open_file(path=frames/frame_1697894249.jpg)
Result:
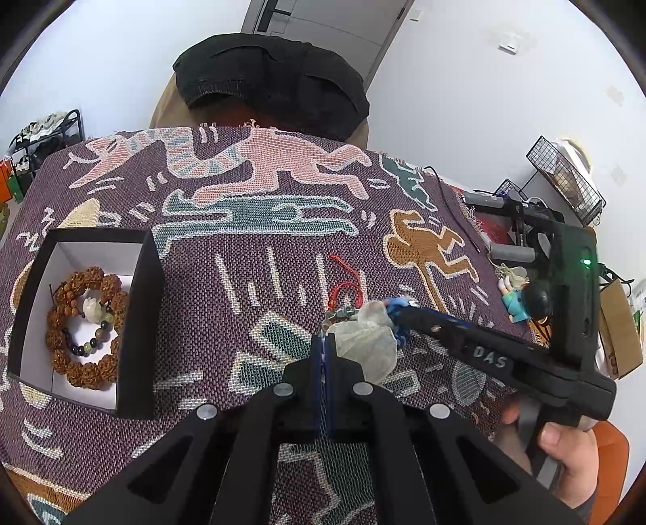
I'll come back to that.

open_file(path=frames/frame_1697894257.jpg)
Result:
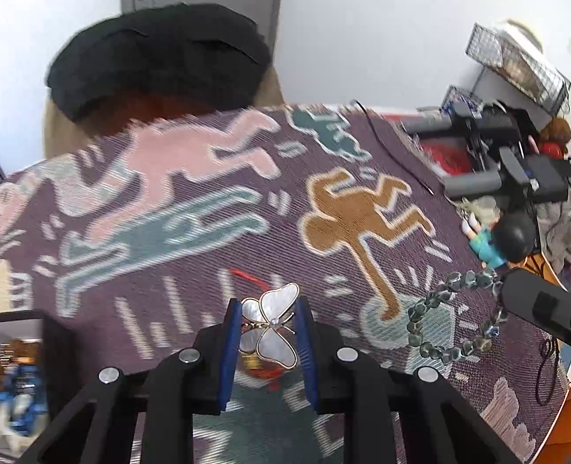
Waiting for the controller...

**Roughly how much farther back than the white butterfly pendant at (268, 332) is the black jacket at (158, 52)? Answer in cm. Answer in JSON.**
{"result_cm": 26.5}

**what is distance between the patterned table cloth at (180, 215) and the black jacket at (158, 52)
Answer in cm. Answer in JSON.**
{"result_cm": 37.8}

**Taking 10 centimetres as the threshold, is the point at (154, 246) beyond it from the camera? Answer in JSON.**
{"result": true}

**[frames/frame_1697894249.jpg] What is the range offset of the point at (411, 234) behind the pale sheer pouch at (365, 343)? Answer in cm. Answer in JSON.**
{"result_cm": 17.4}

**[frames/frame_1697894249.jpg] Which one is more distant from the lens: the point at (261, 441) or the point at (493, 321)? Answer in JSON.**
{"result": "point at (493, 321)"}

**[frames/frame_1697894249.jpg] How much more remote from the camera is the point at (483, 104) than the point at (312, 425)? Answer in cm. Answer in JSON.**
{"result_cm": 58.6}

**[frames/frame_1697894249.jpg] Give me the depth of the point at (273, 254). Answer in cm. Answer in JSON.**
{"result_cm": 22.8}

